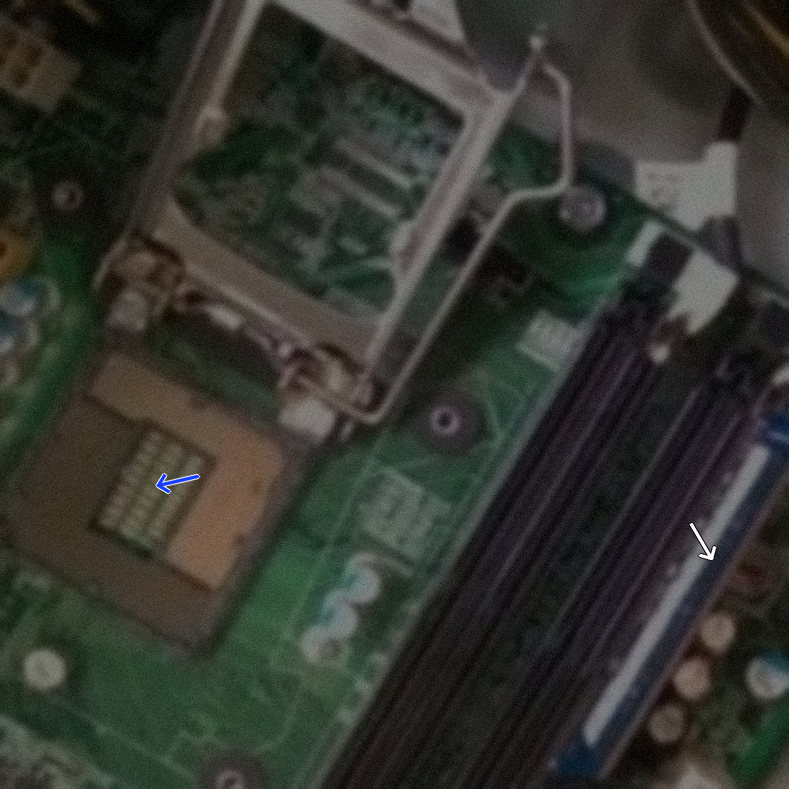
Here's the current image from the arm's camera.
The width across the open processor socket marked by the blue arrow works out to 1.6 in.
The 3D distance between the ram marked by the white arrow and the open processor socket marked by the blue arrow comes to 3.7 in.
